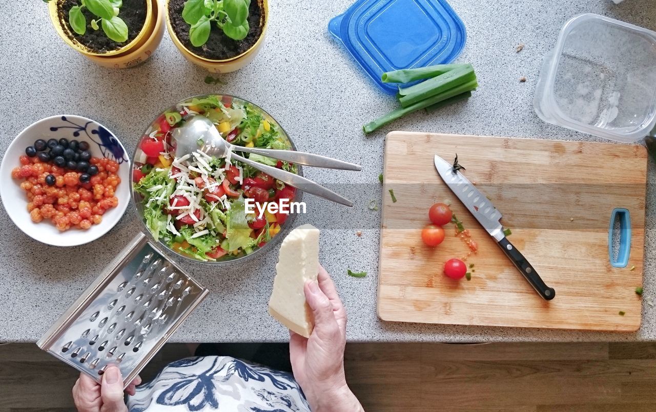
how wide would u say the glass salad bowl at 212,183 is roughly 0.213 metres
Give an estimate of the overall length of the salad server fork. roughly 0.240 metres
Let me know the length of the kitchen knife. roughly 0.246 metres
Estimate the true distance between the block of white cheese at 295,280 and the kitchen knife at 490,222. roughly 0.275 metres
I'm curious how wide the block of white cheese is. roughly 0.048 metres
What does the kitchen knife measure across? roughly 0.029 metres
I'd like the real length of the salad server spoon at 223,146, please. roughly 0.236 metres
